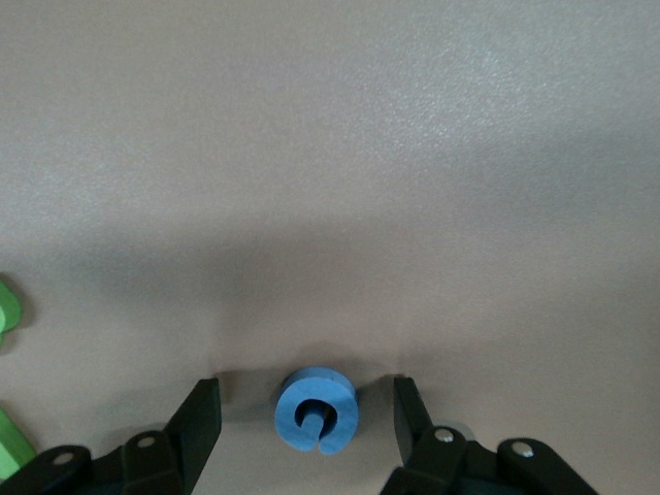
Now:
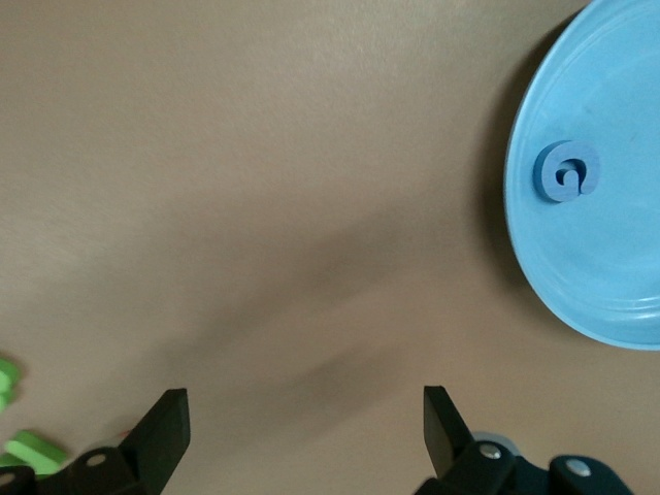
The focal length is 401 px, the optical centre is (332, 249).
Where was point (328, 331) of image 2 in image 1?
[473, 407]
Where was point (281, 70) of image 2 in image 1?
[562, 25]
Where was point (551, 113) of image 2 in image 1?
out of view
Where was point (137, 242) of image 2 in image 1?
[267, 191]
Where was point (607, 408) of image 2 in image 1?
out of view
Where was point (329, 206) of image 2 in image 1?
[548, 234]
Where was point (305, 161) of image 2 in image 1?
[543, 160]
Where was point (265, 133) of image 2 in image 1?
[505, 103]
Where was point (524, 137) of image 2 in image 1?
out of view
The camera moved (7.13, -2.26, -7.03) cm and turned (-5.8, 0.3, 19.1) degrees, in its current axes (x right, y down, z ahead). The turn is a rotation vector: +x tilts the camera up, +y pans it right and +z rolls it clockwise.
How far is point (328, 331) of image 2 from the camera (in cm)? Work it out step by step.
Same point in image 1: (473, 407)
Lens distortion: small
With the camera's turn undone = (473, 407) rotated by (5.8, -0.3, -19.1) degrees = (503, 310)
Parallax in x = 503 - 328 = 175 px
Pixels from centre = 503 - 332 = 171 px
Depth = (focal length * move right - pixels from centre * move ahead) / parallax = (401 * 7.13 - 171 * (-7.03)) / 175 = (2859.13 - (-1202.13)) / 175 = 4061.26 / 175 = 23.2 cm
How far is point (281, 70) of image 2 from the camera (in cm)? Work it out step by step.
Same point in image 1: (562, 25)
Lens distortion: small
With the camera's turn undone = (562, 25) rotated by (5.8, -0.3, -19.1) degrees = (477, -100)
Parallax in x = 477 - 281 = 196 px
Pixels from centre = 477 - 332 = 145 px
Depth = (focal length * move right - pixels from centre * move ahead) / parallax = (401 * 7.13 - 145 * (-7.03)) / 196 = (2859.13 - (-1019.35)) / 196 = 3878.48 / 196 = 19.8 cm
